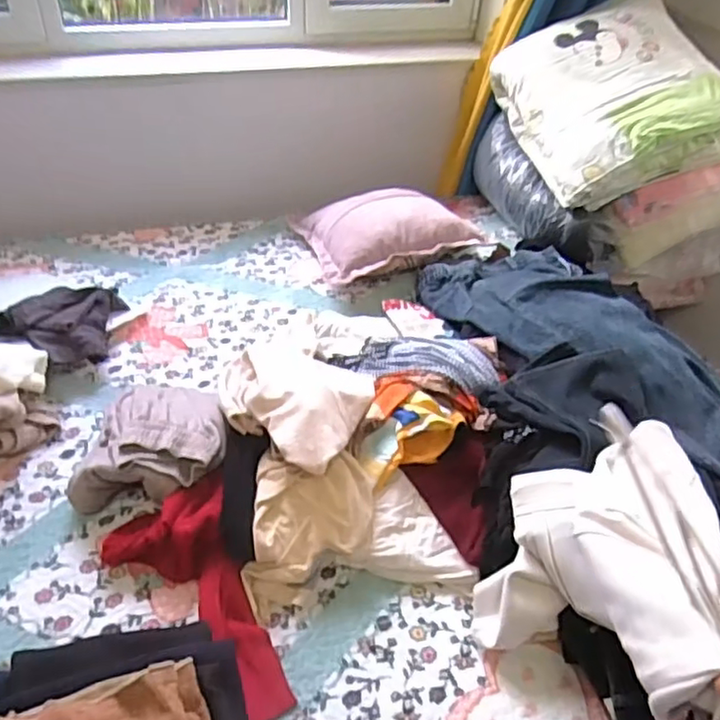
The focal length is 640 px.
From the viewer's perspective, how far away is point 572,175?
1505 mm

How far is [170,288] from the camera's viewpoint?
5.037ft

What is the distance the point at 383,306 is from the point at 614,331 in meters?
0.500

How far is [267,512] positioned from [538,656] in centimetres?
43.8

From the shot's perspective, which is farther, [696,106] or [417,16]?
[417,16]

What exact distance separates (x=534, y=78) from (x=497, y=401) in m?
0.907

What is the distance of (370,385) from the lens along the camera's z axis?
3.673 feet

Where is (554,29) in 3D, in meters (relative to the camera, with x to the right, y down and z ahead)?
(0.478, -0.815, 1.588)

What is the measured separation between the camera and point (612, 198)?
154.2cm

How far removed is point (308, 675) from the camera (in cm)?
88.7

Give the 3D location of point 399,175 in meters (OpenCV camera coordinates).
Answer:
(0.140, -0.660, 2.310)

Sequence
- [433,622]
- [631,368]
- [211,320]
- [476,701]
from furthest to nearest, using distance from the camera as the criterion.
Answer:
[211,320] → [631,368] → [433,622] → [476,701]

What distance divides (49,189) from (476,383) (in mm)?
1494

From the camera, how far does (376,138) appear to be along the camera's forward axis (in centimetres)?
223.7

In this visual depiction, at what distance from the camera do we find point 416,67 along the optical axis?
207.5 centimetres

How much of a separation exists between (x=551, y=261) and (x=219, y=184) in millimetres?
1210

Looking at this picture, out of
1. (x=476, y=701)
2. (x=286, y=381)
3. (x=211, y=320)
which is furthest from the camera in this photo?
(x=211, y=320)

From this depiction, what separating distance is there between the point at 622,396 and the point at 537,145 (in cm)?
75.8

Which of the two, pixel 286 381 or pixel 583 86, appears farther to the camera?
pixel 583 86

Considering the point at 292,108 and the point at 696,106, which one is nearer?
the point at 696,106

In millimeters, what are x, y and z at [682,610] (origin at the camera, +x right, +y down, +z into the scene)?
(279, 217, 557)

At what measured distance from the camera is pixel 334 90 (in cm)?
211.0

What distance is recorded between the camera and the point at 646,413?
1.090 m
